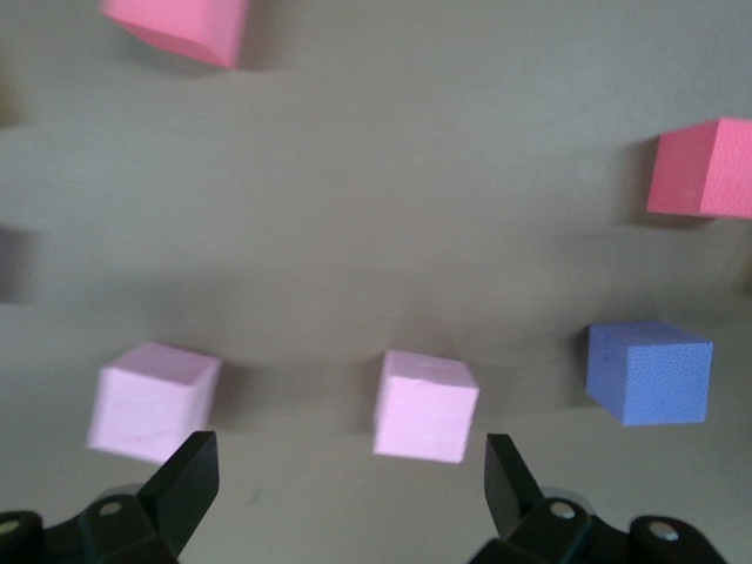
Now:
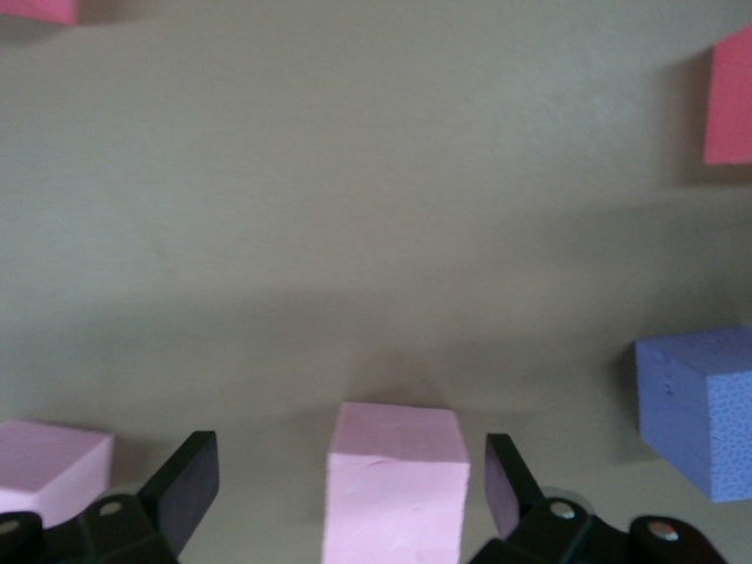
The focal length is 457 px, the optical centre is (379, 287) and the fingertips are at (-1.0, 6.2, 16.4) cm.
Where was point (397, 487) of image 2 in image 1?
[430, 401]
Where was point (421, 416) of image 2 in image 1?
[444, 362]
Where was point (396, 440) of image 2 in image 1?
[430, 373]
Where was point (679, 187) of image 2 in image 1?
[628, 225]
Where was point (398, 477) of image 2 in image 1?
[431, 395]
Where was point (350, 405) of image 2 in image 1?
[395, 352]
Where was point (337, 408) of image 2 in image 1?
[384, 353]
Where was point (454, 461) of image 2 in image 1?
[468, 387]
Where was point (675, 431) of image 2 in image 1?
[607, 383]
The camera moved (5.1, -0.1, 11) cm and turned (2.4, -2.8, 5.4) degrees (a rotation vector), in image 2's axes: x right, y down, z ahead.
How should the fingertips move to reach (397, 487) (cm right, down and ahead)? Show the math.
In image 1: (430, 401)
Lens distortion: small
Corrected for the turn = (430, 401) rotated by (-2.4, 2.8, -5.4) degrees = (465, 416)
Disparity in y = 416 - 487 = -71 px
Pixels from centre = 416 - 287 = 129 px
Depth = (focal length * move down - pixels from centre * move ahead) / disparity = (457 * (-0.1) - 129 * 11) / (-71) = (-45.7 - 1419) / (-71) = -1464.7 / (-71) = 20.6 cm
Right of the camera = (x - centre x) * depth / focal length = (397 - 379) * 20.6 / 457 = 0.8 cm
Down from the camera = (y - centre y) * depth / focal length = (487 - 287) * 20.6 / 457 = 9.0 cm
Offset = (right, down, depth) - fingertips = (0.8, 9.0, 20.6) - (-1.0, 6.2, 16.4) = (1.8, 2.8, 4.2) cm
Between the fingers? no
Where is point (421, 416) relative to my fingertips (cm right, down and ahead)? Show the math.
In image 1: (444, 362)
Lens distortion: small
Corrected for the turn = (444, 362) rotated by (-2.4, 2.8, -5.4) degrees = (475, 375)
Disparity in x = 475 - 421 = 54 px
Pixels from centre = 475 - 379 = 96 px
Depth = (focal length * move right - pixels from centre * move ahead) / disparity = (457 * 5.1 - 96 * 11) / 54 = (2330.7 - 1056) / 54 = 1274.7 / 54 = 23.6 cm
Right of the camera = (x - centre x) * depth / focal length = (421 - 379) * 23.6 / 457 = 2.2 cm
Down from the camera = (y - centre y) * depth / focal length = (416 - 287) * 23.6 / 457 = 6.7 cm
Offset = (right, down, depth) - fingertips = (2.2, 6.7, 23.6) - (-1.0, 6.2, 16.4) = (3.2, 0.5, 7.2) cm
Between the fingers? no
